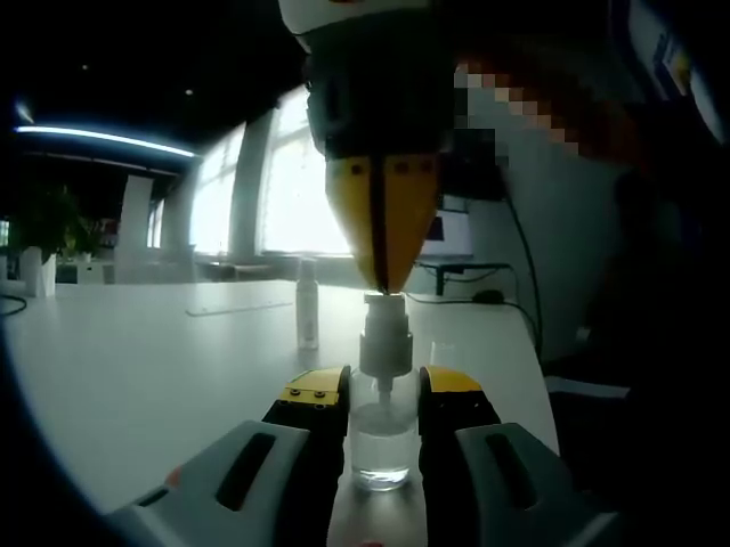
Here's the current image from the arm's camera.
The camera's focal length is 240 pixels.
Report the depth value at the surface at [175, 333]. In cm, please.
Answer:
Roughly 27.3 centimetres.
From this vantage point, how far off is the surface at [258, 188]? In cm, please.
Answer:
226.5 centimetres or so.
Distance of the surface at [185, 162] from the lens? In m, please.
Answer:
I'd say 3.247 metres.
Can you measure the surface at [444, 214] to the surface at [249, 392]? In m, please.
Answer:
It's about 1.062 metres.
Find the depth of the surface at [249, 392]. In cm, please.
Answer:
It's about 17.2 centimetres away.
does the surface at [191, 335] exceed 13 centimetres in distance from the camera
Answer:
yes
